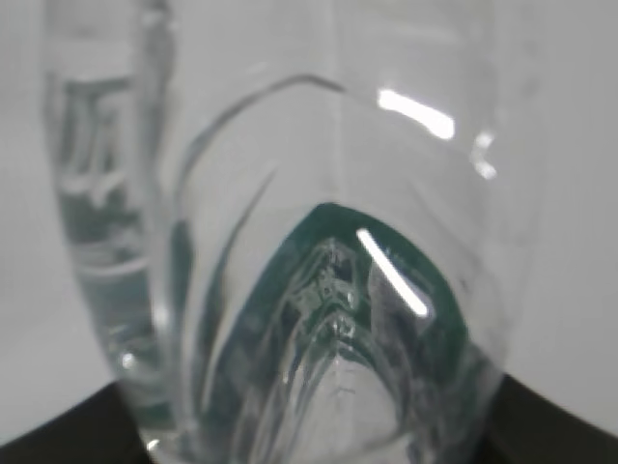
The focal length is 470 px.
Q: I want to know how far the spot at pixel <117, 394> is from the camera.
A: 7.6 centimeters
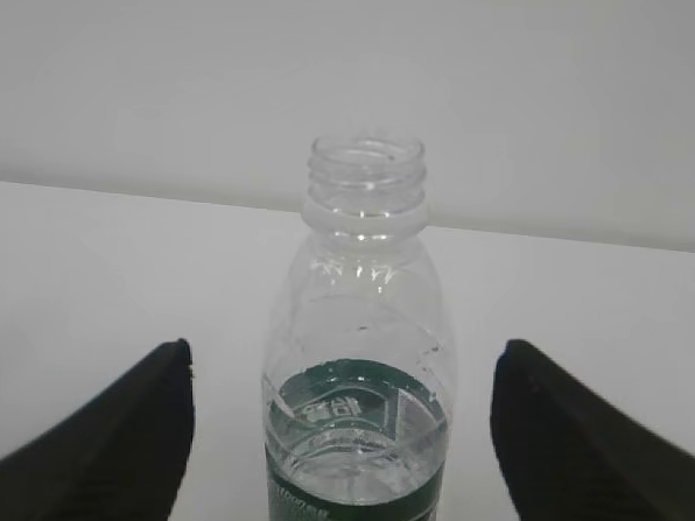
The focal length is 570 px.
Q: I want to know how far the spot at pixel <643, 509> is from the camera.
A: 6.6 centimeters
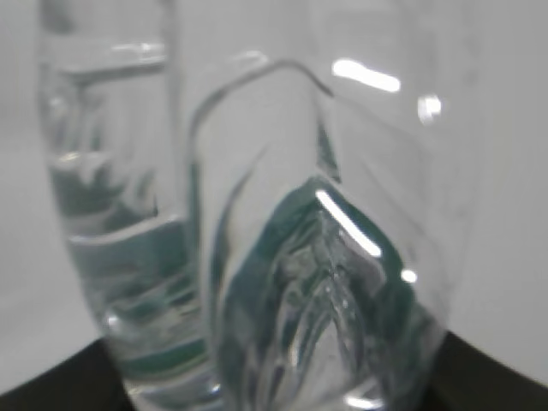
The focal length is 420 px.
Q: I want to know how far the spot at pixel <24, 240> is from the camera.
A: 24.1 centimeters
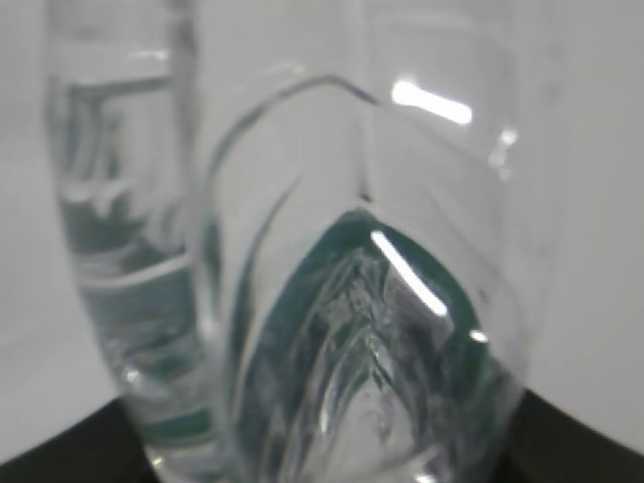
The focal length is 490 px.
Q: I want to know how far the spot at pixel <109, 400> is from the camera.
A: 30.7 centimeters
